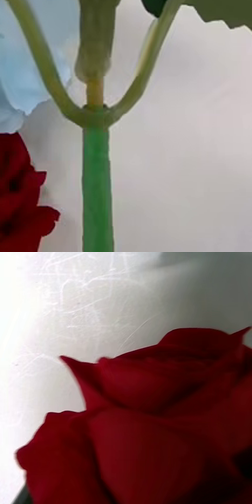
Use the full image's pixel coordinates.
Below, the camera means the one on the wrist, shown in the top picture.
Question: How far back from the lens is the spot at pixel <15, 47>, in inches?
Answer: I'd say 8.9 inches.

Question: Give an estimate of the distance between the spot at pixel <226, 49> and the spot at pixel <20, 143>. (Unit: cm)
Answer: Best guess: 12.1 centimeters.

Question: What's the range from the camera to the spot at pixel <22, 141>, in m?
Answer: Maybe 0.249 meters.

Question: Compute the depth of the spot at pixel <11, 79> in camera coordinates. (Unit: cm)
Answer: Its depth is about 22.5 centimeters.

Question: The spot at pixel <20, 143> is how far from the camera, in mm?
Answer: Estimated at 244 millimeters.

